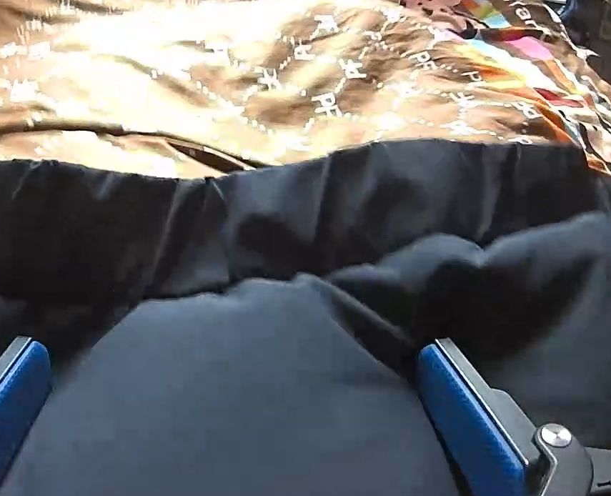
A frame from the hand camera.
**Question:** distance camera the point at x=101, y=114
(Unit: cm)
**Answer:** about 32.9 centimetres

**Question:** Estimate how far from the lens the point at x=18, y=438 is. (Unit: cm)
**Answer:** about 8.1 centimetres

**Question:** Depth of the point at x=443, y=439 from the viewer, in cm?
**Answer:** about 10.5 centimetres

**Question:** As seen in the photo, which lies farther from the camera: the point at x=524, y=441 or the point at x=446, y=447?
**Answer:** the point at x=446, y=447

**Question:** Which sits further from the lens, the point at x=537, y=101 or the point at x=68, y=91?
**Answer:** the point at x=537, y=101

**Question:** Estimate, in the real 3D scene, the distance from the point at x=524, y=441 to the point at x=446, y=447. (Unit: cm)
**Answer:** about 2.9 centimetres

